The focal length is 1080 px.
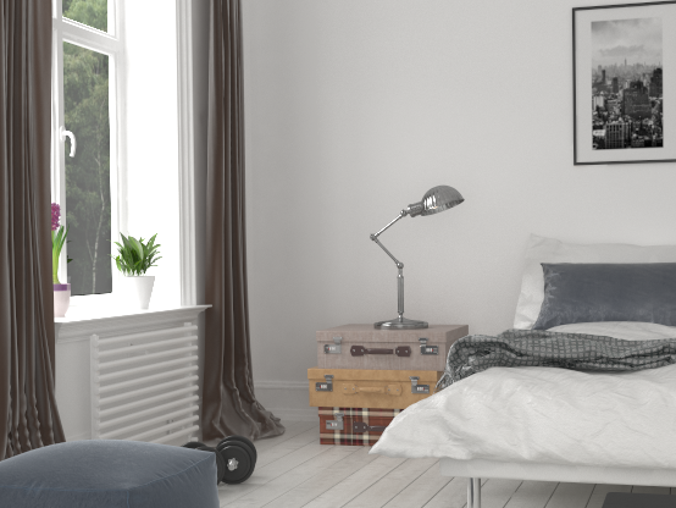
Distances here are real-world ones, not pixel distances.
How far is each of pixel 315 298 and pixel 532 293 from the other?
132 cm

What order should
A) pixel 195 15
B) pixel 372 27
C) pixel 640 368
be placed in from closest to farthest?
1. pixel 640 368
2. pixel 195 15
3. pixel 372 27

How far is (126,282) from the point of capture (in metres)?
5.05

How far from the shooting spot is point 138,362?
4667mm

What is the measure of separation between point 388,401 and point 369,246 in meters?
1.07

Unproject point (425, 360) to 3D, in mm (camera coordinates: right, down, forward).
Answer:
(411, 503, 5076)

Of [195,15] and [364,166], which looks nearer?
[195,15]

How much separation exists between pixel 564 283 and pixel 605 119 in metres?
1.01

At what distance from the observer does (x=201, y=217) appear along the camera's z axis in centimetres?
551

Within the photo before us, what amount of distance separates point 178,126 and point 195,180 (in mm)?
282

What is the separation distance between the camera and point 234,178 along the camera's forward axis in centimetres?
560

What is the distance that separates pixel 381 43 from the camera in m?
5.88

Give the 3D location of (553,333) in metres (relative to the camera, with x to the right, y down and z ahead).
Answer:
(0.79, 0.29, 3.92)

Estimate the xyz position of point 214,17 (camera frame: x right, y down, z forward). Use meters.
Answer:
(-0.62, -1.18, 5.48)

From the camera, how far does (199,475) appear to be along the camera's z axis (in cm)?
294

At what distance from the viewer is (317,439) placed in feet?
17.8

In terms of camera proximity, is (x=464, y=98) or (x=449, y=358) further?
(x=464, y=98)

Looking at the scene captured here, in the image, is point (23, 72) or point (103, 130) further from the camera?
point (103, 130)

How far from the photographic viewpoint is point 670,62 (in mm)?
5387

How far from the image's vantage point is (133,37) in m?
5.42

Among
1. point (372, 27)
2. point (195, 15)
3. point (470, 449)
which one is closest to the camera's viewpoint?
point (470, 449)

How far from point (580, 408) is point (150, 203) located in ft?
9.15

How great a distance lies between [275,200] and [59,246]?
1.72 meters
